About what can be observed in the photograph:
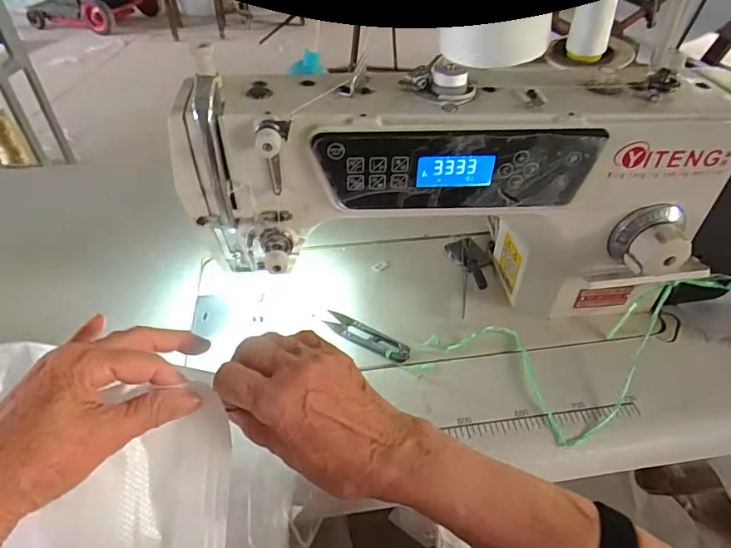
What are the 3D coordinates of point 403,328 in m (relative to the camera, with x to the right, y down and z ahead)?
(0.038, 0.052, 0.463)

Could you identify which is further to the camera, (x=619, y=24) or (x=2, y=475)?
(x=619, y=24)

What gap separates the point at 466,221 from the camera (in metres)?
0.56

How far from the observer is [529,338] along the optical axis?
17.43 inches

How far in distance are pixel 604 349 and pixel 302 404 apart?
29.0cm

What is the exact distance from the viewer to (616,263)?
39.6 centimetres

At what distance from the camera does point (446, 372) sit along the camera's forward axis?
0.42m

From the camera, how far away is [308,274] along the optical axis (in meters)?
0.52

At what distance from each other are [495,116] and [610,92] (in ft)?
0.34

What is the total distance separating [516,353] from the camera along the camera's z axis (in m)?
0.43

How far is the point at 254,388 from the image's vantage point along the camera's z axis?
274 millimetres

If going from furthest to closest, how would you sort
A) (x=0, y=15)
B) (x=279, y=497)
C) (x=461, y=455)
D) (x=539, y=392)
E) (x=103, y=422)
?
(x=0, y=15) → (x=539, y=392) → (x=279, y=497) → (x=461, y=455) → (x=103, y=422)

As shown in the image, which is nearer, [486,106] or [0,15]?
[486,106]

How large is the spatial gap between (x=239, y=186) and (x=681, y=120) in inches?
12.57

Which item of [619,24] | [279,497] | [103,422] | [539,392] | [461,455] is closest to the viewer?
[103,422]

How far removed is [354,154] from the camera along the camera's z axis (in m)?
0.33

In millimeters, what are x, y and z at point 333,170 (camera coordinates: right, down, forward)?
(-22, -73, 334)

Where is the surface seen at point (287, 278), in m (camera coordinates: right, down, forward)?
(-0.082, 0.005, 0.510)

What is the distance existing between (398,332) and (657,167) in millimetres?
258

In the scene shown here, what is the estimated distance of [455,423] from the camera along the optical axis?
1.274 feet

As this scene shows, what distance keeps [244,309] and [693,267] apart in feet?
1.37

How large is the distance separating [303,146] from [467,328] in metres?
0.23
